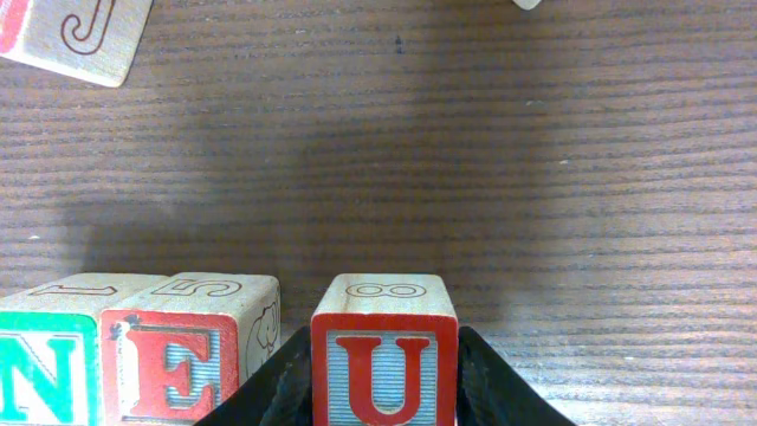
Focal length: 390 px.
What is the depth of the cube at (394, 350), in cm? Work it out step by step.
Physical span: about 2.9 cm
Endpoints: (312, 350), (457, 350)
Span in the image = 457 - 312 = 145 px
Depth = focal length * physical span / span in the image = 390 * 2.9 / 145 = 7.8 cm
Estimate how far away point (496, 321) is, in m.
0.108
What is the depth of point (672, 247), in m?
0.103
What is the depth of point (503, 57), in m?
0.099
